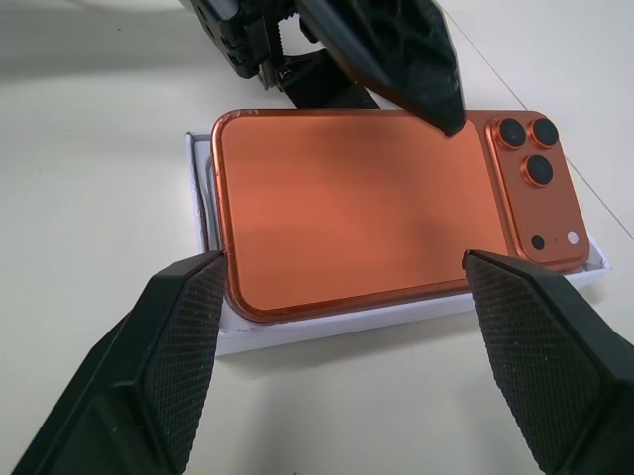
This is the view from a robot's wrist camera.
estimated depth of the surface at x=436, y=405: 0.139 meters
measured depth of the shallow white box located at x=327, y=326: 0.135 meters
closer one (the surface at x=270, y=213, the surface at x=407, y=30): the surface at x=407, y=30
3D distance between the shallow white box located at x=327, y=326 and the surface at x=277, y=330: 0.018 meters
estimated 3D distance, the surface at x=270, y=213 to the surface at x=315, y=284: 0.027 meters
the surface at x=360, y=18 camera distance: 0.092 meters
